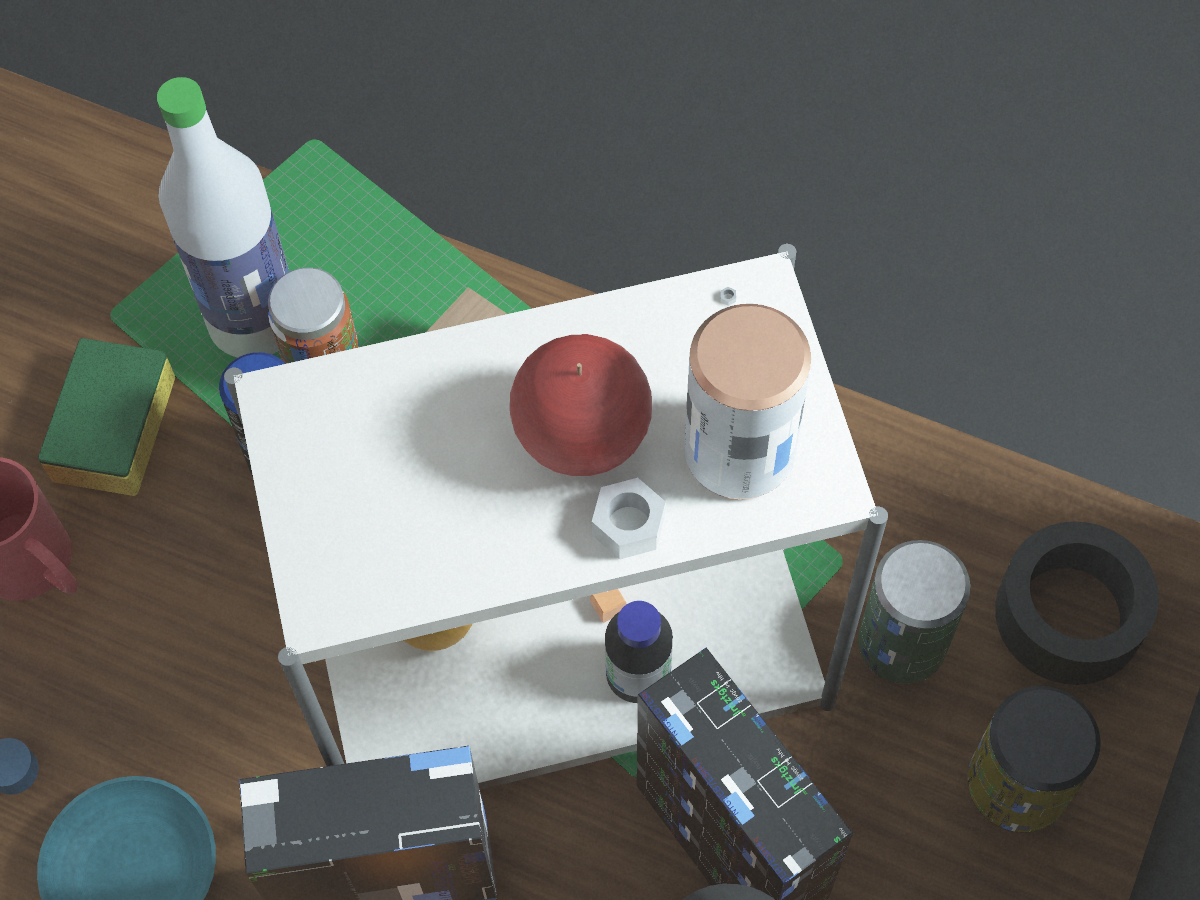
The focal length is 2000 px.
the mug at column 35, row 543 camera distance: 1.45 meters.
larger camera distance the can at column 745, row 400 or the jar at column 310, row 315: The jar.
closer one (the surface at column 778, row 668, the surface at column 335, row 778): The surface at column 335, row 778.
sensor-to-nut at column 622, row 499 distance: 1.17 meters.
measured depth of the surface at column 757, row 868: 1.25 meters.
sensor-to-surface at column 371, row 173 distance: 2.43 meters.
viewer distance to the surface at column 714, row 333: 1.09 meters.
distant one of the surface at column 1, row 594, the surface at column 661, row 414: The surface at column 1, row 594.
